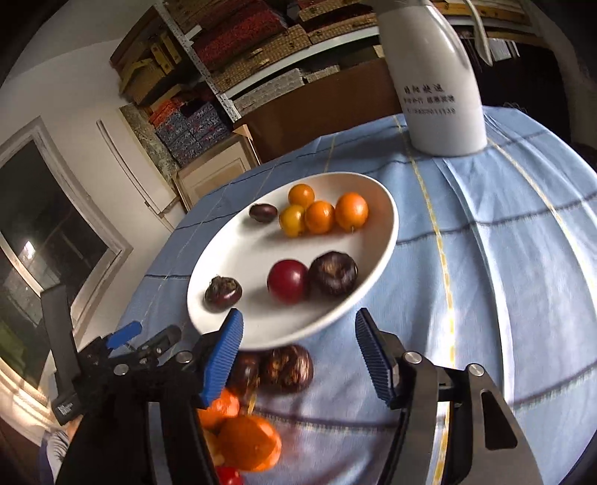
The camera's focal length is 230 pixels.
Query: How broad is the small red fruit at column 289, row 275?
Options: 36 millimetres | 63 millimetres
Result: 36 millimetres
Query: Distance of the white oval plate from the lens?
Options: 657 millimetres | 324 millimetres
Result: 324 millimetres
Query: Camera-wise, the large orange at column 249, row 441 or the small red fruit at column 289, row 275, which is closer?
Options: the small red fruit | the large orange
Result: the large orange
